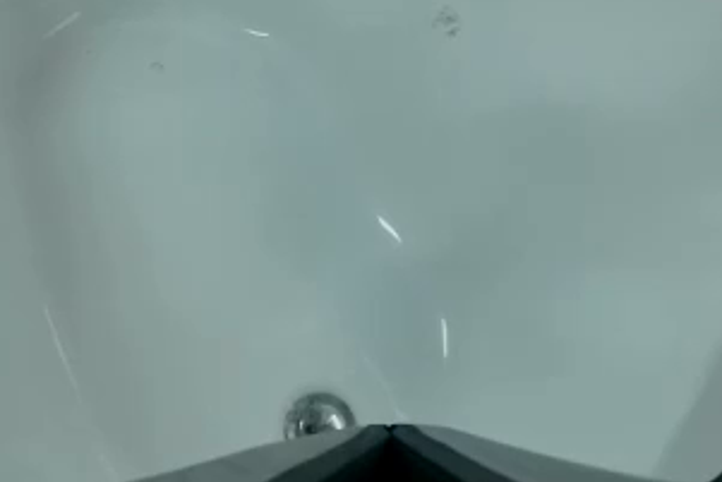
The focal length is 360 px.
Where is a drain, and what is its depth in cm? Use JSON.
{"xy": [315, 413], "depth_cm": 32.9}
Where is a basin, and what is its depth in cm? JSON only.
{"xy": [101, 85], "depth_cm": 39.0}
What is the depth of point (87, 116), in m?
0.369
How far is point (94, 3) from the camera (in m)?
0.389
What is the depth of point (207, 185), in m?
0.386
